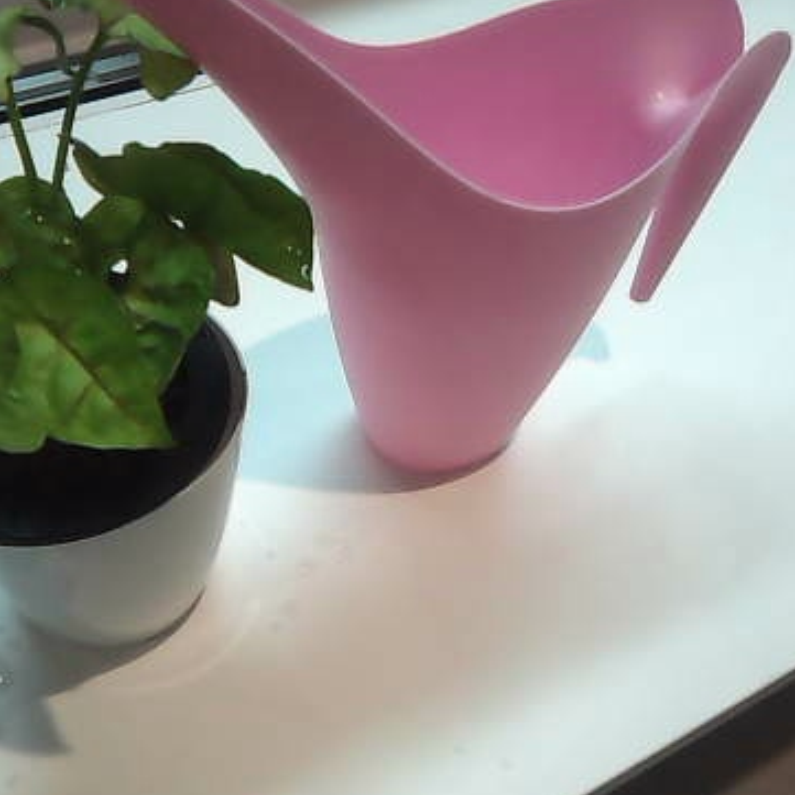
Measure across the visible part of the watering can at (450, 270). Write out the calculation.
True size ≈ 20.6 cm
Edge pixels: (450, 34), (450, 470)
Size in pixels = 470 - 34 = 436 px
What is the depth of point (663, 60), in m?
0.424
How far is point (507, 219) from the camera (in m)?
0.351
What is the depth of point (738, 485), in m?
0.542
